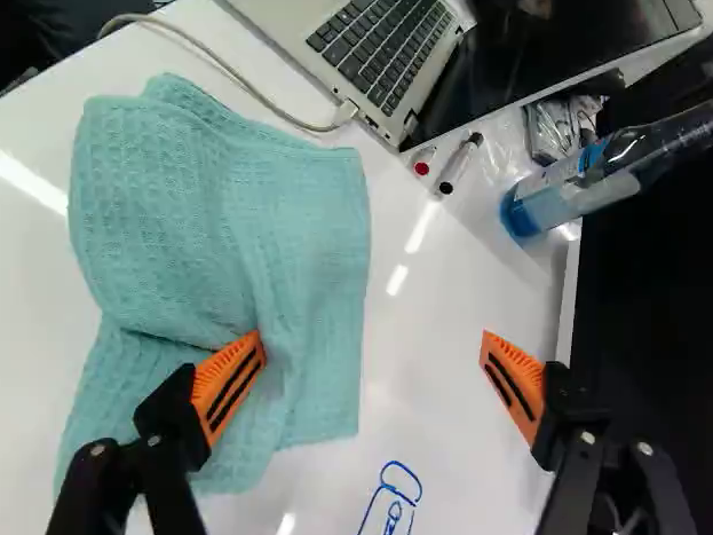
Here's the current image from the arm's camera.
distance from the spot at (373, 502) to the spot at (434, 469) in mm? Around 60 millimetres.
is the spot at (160, 230) closer than 320 millimetres to the camera Yes.
Which has the larger distance to the camera, the spot at (434, 469) or the spot at (595, 285)? The spot at (595, 285).
Can you tell me whether the spot at (164, 440) or the spot at (399, 53) is closer to the camera? The spot at (164, 440).
Give me the depth of the spot at (373, 502). [mm] Around 192 millimetres.
How far off is the spot at (404, 70) from whoever took this picture in mm? Around 321 millimetres.
